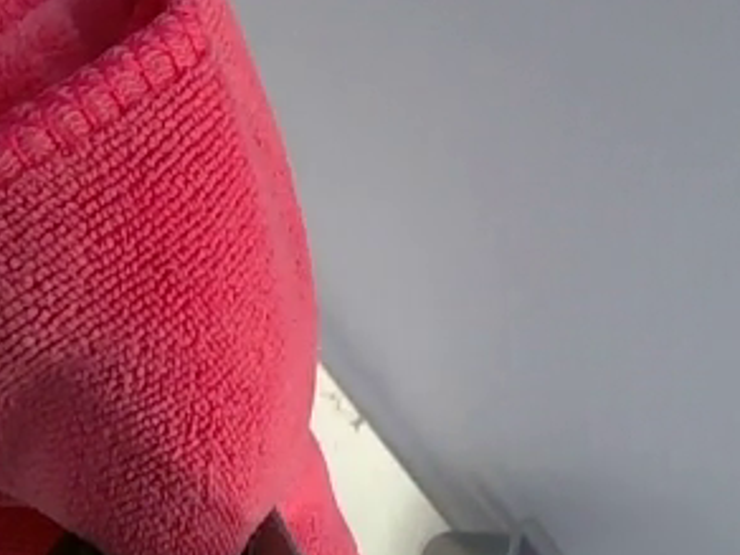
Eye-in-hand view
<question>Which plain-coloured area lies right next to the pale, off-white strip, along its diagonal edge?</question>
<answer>The plain grey surface lies right next to the pale strip.</answer>
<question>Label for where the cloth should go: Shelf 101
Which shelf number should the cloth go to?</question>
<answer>The cloth should go to shelf 101.</answer>
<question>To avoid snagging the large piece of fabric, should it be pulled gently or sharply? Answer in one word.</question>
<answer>Gently</answer>
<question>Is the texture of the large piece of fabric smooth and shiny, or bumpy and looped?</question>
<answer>The fabric has a bumpy, looped texture.</answer>
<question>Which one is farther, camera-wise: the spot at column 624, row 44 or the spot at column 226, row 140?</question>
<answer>the spot at column 624, row 44</answer>
